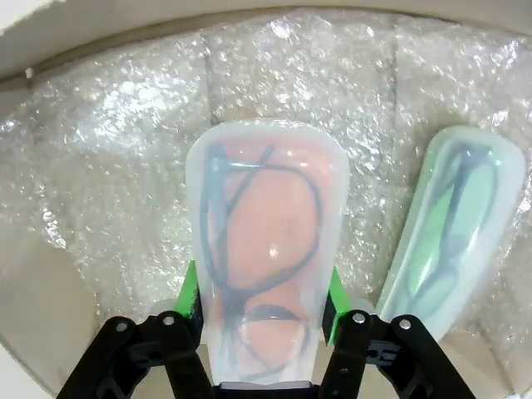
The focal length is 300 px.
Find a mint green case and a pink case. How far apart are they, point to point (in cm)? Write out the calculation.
Mint green case: pixel (452, 224), depth ≈ 14.6 cm
Pink case: pixel (266, 241), depth ≈ 11.5 cm
Offset in the image plane ≈ 10.4 cm
Depth offset = 14.6 − 11.5 = 3.1 cm
Total distance = √(offset in the image plane² + depth offset²) = √(10.4² + 3.1²) = 10.9 cm
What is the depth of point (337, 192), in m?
0.112
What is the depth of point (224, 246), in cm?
11.6
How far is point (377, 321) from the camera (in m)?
0.102
